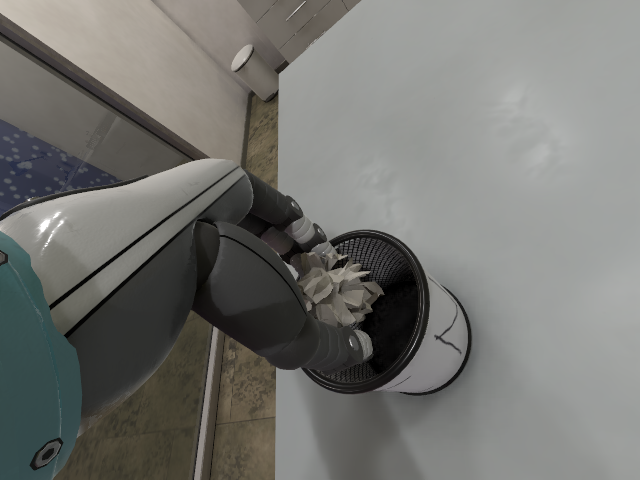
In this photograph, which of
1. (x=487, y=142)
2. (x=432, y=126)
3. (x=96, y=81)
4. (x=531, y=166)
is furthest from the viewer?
(x=96, y=81)

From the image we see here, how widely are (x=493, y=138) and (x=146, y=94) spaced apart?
209.3 centimetres

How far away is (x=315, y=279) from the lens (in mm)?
156

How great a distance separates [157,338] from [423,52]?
46.2 cm

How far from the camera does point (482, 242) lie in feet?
0.808

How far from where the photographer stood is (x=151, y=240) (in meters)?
0.065

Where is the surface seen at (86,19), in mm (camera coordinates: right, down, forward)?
(-1313, -1239, 1638)

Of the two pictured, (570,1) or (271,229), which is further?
(570,1)

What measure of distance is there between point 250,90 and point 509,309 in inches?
120.83

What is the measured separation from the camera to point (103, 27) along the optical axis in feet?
5.619

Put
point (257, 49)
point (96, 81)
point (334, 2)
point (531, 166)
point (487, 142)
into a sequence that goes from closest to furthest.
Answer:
1. point (531, 166)
2. point (487, 142)
3. point (96, 81)
4. point (334, 2)
5. point (257, 49)

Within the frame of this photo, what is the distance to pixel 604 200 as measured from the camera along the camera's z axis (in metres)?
0.207

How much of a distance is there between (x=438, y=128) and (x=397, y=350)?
240mm

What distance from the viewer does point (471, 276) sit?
9.47 inches

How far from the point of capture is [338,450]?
0.249 m

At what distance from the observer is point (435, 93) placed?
1.142ft

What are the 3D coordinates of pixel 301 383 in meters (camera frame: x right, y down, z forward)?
(-0.019, 0.147, 0.299)

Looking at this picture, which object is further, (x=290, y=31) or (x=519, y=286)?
(x=290, y=31)

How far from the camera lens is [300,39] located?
6.732 feet

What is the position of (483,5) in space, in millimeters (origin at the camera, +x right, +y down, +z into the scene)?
(201, -288, 358)

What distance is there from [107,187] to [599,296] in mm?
267

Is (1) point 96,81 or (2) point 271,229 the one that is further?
(1) point 96,81

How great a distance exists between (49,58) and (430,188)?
2.004 m
